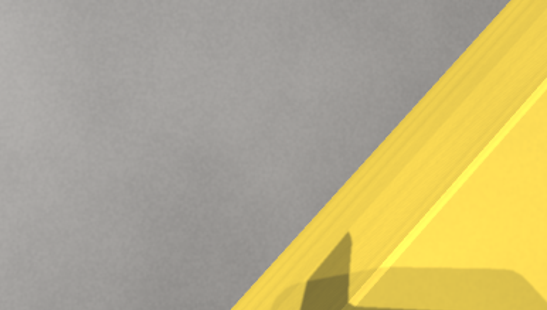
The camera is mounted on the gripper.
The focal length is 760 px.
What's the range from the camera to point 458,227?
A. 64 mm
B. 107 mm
B. 107 mm

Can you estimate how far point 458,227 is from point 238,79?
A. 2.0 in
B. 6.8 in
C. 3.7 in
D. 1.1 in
A. 2.0 in

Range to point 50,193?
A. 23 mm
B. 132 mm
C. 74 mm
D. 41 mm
B. 132 mm

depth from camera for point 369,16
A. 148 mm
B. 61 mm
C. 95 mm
A. 148 mm

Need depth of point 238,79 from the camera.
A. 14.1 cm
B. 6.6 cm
A. 14.1 cm

